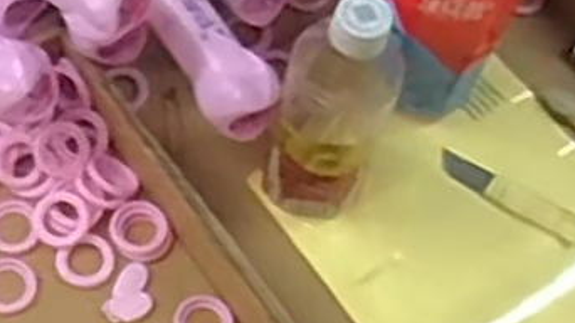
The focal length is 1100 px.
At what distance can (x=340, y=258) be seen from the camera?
28.51 inches

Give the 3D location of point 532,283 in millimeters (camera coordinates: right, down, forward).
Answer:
(156, 79, 729)

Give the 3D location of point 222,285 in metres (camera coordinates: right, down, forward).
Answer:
(-0.041, 0.079, 0.700)

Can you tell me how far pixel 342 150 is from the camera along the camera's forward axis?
2.171ft

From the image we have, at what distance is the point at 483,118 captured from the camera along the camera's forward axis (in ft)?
2.606

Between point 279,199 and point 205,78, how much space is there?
11.1 centimetres

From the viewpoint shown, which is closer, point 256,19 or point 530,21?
point 256,19

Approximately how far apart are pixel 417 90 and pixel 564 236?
0.135 meters

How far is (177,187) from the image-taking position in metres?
0.687

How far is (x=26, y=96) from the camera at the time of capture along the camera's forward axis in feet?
2.166

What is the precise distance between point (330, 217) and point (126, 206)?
13.4 cm

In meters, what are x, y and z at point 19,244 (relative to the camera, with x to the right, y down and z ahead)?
(-0.173, 0.053, 0.695)

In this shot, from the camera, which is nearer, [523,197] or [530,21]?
[523,197]

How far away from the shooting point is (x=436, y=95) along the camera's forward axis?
0.757 metres

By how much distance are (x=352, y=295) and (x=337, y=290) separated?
0.033 ft

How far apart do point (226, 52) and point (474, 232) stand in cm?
21.3

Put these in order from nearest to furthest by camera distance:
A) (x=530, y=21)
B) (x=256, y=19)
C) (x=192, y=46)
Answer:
(x=192, y=46), (x=256, y=19), (x=530, y=21)

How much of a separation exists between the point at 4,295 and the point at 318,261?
0.673ft

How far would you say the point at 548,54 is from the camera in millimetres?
829

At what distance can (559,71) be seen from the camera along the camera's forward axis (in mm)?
813

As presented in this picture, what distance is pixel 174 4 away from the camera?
0.666 meters

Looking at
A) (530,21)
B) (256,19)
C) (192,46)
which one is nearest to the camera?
(192,46)
